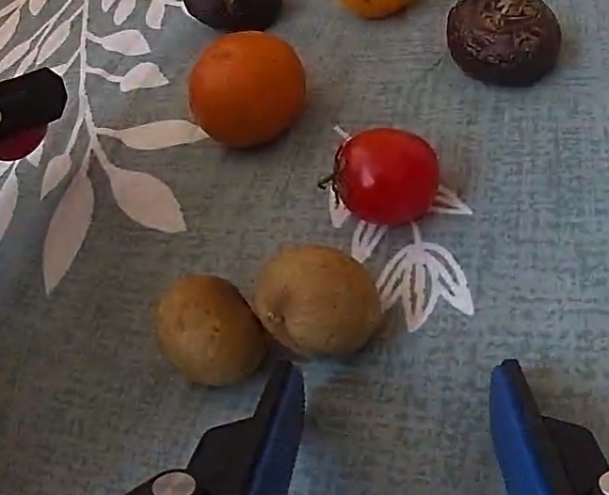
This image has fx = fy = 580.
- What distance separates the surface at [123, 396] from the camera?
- 14.8cm
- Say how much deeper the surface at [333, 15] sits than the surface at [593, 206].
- 8.7cm
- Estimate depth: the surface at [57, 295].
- 17.7cm
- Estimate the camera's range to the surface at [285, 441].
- 10.5cm
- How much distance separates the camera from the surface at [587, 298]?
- 12.7cm
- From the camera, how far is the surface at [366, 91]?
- 19.3cm
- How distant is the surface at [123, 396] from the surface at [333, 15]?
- 16.9cm
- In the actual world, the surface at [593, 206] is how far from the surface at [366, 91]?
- 8.8cm
